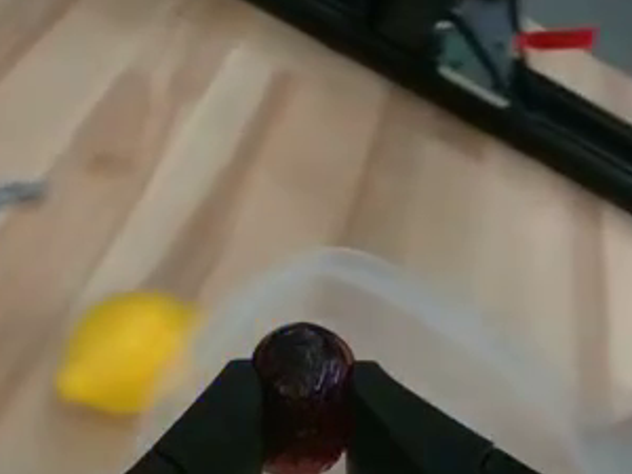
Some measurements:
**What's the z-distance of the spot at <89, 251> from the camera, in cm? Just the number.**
28.3

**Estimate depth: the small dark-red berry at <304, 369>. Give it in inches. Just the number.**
3.9

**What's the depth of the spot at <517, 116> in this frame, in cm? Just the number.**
46.5

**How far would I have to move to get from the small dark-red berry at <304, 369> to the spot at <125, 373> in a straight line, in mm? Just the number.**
142

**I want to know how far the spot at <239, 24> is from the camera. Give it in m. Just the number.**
0.425

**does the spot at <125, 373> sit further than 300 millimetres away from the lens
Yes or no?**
No

